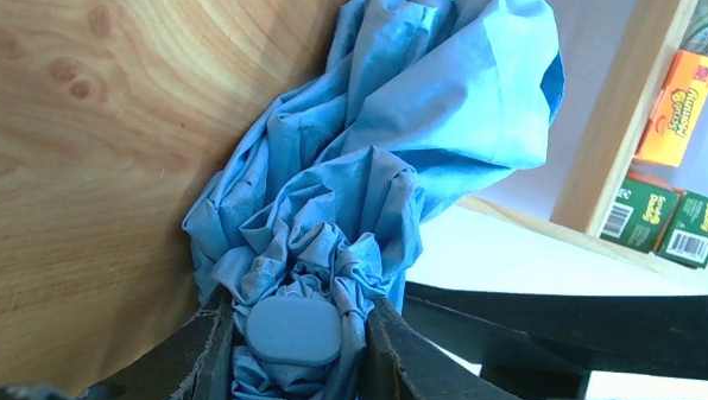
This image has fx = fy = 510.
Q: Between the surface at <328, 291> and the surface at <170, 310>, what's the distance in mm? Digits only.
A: 50
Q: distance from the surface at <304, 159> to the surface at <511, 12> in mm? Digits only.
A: 85
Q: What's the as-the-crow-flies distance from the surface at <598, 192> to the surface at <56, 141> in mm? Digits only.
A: 542
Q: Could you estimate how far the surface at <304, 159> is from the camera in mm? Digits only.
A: 158
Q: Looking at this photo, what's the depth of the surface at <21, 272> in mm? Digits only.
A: 81
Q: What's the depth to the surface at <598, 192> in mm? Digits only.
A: 538
